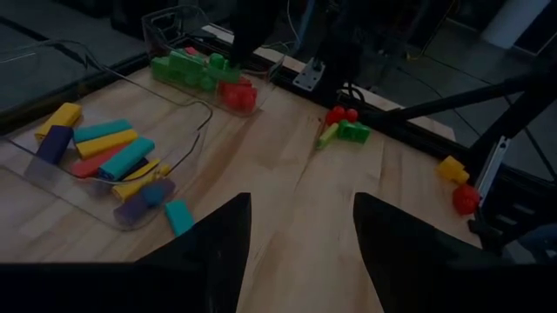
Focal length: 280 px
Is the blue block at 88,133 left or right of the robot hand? left
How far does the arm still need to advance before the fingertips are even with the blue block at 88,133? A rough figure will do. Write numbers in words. twenty-nine centimetres
